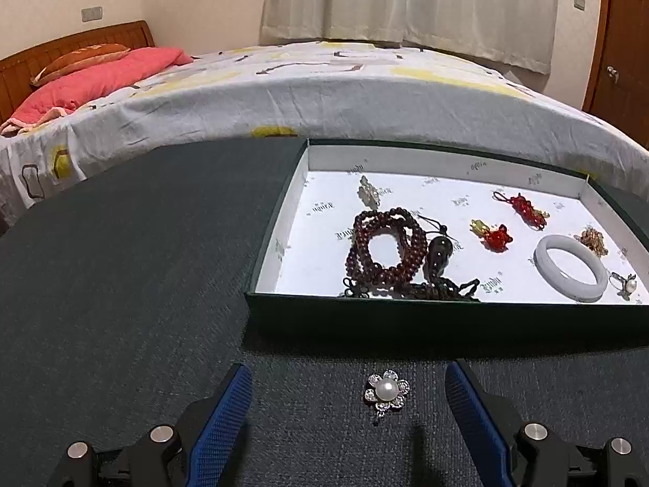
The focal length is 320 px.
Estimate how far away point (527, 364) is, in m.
0.158
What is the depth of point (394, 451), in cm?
12.8
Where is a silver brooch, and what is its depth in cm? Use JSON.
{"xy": [387, 392], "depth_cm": 14.2}
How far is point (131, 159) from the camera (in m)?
0.415
